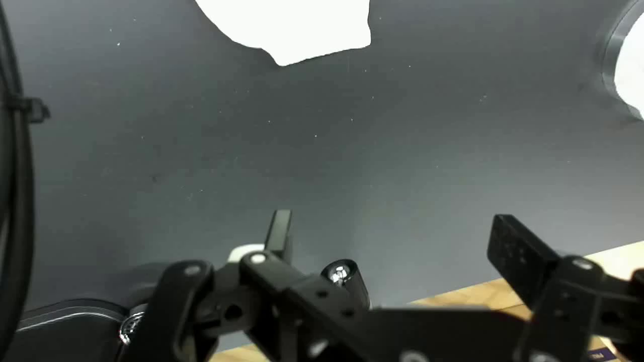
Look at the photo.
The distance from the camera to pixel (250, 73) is 38.3cm.
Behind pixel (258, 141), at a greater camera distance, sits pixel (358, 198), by 6.8cm.
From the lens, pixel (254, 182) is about 45.2cm away.
